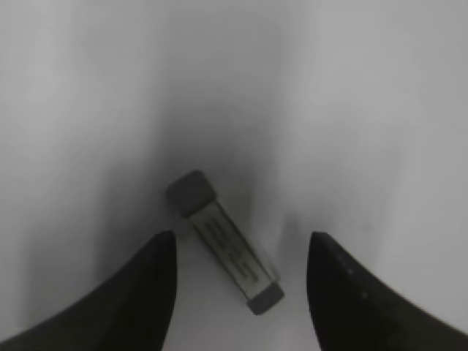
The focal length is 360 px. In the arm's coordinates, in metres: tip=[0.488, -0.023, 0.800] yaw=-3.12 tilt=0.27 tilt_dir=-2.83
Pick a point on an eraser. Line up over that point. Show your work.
Eraser: at (223, 248)
Spot straight below the gripper: (225, 225)
Gap right in the picture ~ -0.001 m
Gap up in the picture ~ -0.009 m
Picture right, in the arm's axes = (cos(yaw), sin(yaw)) = (cos(-3.12), sin(-3.12)) = (-1.000, -0.022)
Picture up, in the arm's axes = (-sin(yaw), cos(yaw)) = (0.022, -1.000)
Move = gap right * picture right + gap up * picture up = -0.001 * (-1.000, -0.022) + (-0.009) * (0.022, -1.000) = (0.001, 0.009) m
Goal = tip + move = (0.488, -0.023) + (0.001, 0.009) = (0.489, -0.014) m
Length of the move = sqrt(0.001**2 + 0.009**2) = 0.009 m
Already lined up (within 0.02 m)? 0.009 < 0.02, so yes
